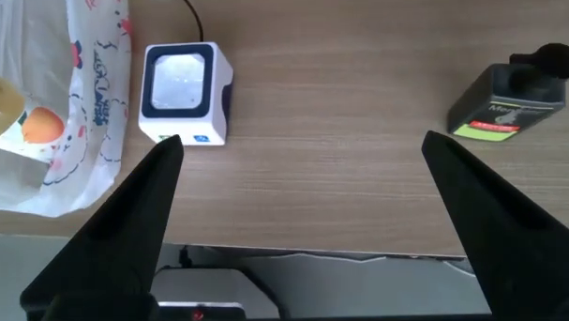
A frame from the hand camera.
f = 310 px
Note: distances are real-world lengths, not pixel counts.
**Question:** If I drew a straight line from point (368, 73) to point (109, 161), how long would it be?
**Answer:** Roughly 34.9 cm in a straight line.

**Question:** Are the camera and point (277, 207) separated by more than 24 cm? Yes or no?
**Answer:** Yes

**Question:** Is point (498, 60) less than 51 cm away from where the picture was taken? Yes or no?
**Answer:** Yes

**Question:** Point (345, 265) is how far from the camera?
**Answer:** Somewhere near 102.8 cm.

